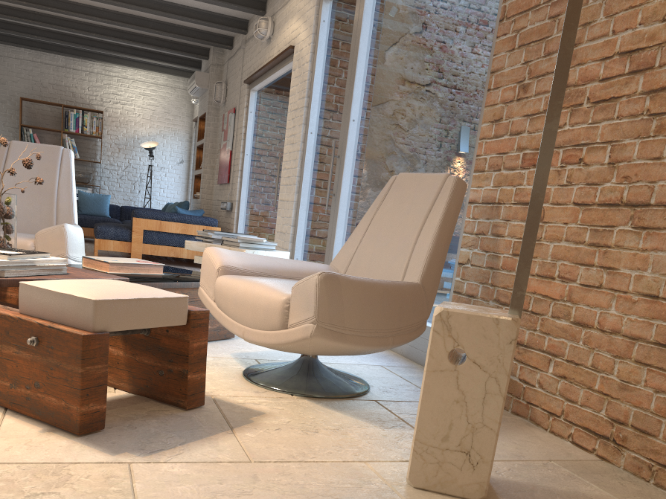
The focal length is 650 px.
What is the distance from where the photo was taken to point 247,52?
861cm

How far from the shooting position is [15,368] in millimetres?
1960

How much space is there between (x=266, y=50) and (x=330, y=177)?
303 cm

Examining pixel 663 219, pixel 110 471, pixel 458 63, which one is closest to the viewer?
pixel 110 471

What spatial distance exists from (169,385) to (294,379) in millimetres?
633

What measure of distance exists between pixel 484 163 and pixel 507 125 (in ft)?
0.68

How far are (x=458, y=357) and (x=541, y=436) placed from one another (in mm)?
853

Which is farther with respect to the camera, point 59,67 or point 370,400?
point 59,67

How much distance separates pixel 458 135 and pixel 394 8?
4.73ft

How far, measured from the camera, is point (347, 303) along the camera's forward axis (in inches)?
92.8

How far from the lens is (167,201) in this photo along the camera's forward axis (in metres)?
12.7

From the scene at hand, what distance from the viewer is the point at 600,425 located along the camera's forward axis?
2285 mm

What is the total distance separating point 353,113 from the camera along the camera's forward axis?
5.13m

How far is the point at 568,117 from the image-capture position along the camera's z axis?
8.99 ft

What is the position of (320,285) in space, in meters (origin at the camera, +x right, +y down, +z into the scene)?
(-0.04, 0.13, 2.30)

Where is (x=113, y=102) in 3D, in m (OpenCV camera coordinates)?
(-3.93, -2.56, 12.25)

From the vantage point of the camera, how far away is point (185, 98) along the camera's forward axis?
1268 centimetres

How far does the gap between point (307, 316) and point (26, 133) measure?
10.7 m

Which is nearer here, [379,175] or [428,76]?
[428,76]

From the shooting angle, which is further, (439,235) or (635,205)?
(439,235)

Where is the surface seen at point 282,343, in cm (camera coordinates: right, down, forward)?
(-19, 35, 245)

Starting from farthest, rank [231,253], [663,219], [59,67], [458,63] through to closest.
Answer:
[59,67]
[458,63]
[231,253]
[663,219]

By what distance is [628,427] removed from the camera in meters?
2.17
